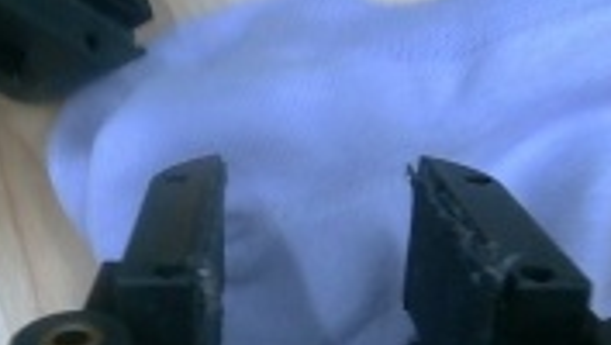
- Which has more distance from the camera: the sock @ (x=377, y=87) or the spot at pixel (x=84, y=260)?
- The spot at pixel (x=84, y=260)
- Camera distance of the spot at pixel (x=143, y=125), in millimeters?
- 101 millimeters
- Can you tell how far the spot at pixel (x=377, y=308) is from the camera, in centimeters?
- 10.1 centimeters
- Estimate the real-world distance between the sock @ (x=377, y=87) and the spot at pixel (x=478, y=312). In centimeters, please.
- 4.2 centimeters
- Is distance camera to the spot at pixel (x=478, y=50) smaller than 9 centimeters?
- No
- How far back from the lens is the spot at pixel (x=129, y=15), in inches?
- 5.1 inches
